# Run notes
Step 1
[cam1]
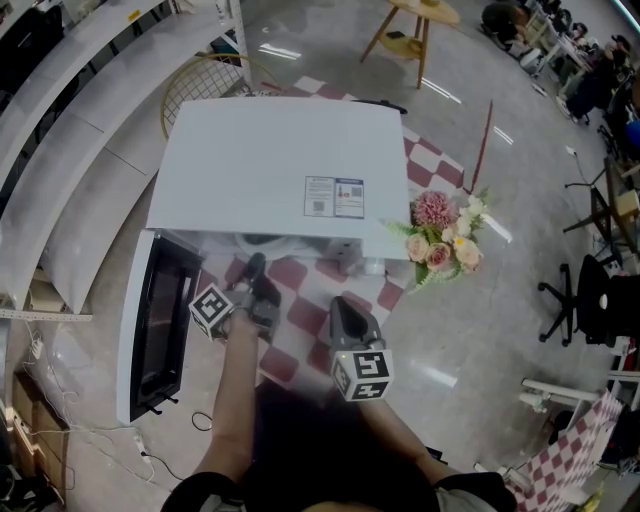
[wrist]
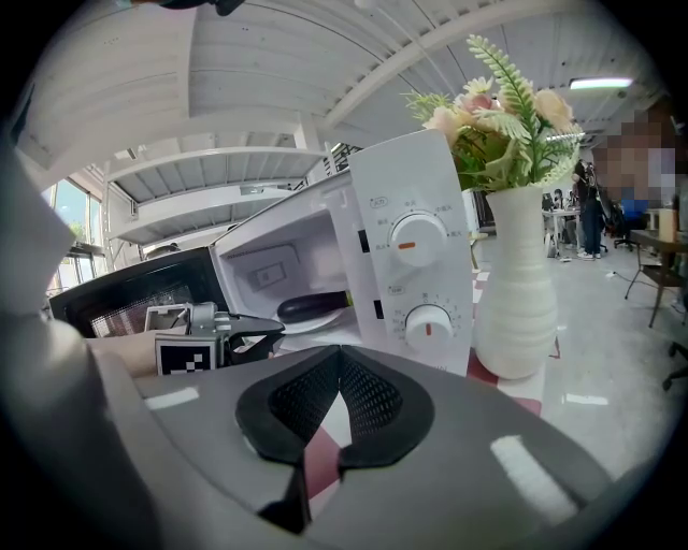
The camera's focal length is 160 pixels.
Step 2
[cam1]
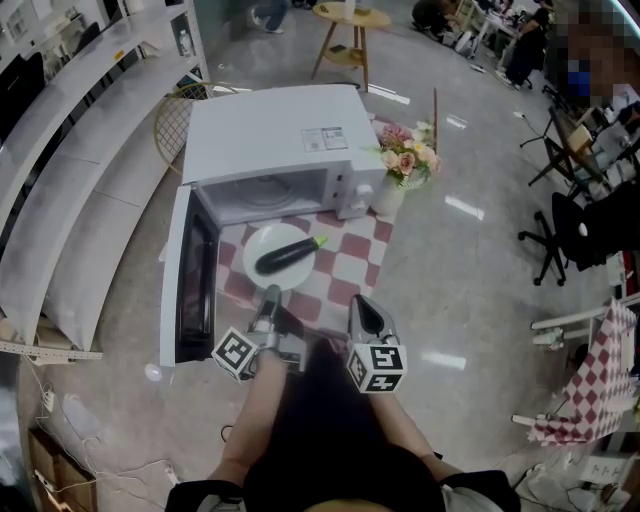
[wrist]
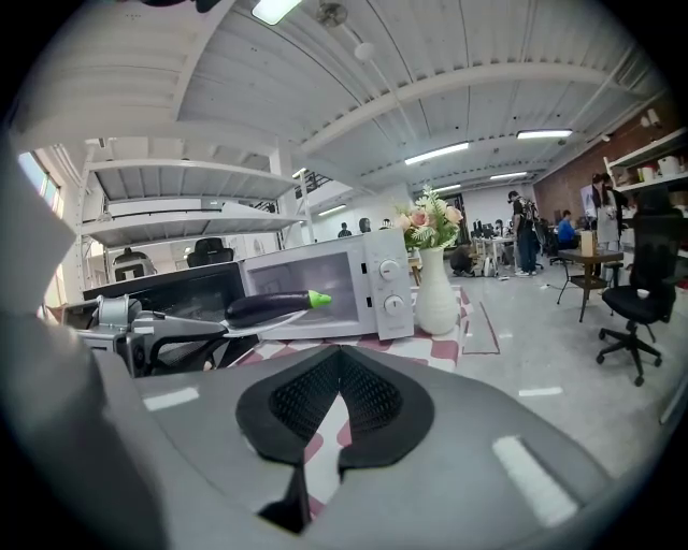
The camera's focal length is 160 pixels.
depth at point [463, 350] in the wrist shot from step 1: 11.7cm
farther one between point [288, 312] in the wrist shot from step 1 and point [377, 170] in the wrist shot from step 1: point [288, 312] in the wrist shot from step 1
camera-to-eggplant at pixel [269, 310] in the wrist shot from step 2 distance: 21.9cm
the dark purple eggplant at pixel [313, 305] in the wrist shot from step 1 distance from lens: 27.8cm
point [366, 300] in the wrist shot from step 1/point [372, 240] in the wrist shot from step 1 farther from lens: point [366, 300] in the wrist shot from step 1
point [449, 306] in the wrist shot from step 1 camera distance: 11.3cm
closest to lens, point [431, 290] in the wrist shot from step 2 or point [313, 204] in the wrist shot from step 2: point [431, 290] in the wrist shot from step 2
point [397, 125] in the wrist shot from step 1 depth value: 243.0cm
